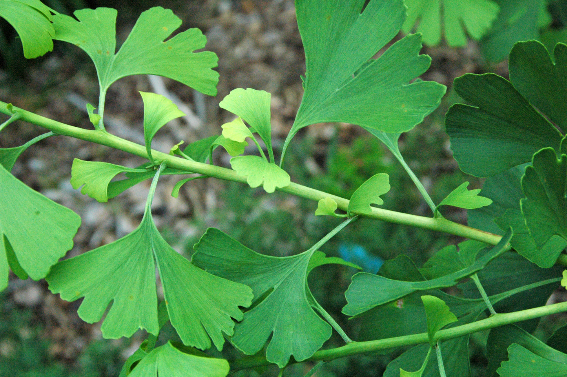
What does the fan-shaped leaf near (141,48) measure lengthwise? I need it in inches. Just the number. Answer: 2.9
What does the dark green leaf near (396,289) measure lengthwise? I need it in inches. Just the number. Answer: 2.5
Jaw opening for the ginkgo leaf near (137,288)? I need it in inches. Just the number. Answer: 2.9
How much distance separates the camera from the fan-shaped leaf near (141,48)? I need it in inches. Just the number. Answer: 10.2
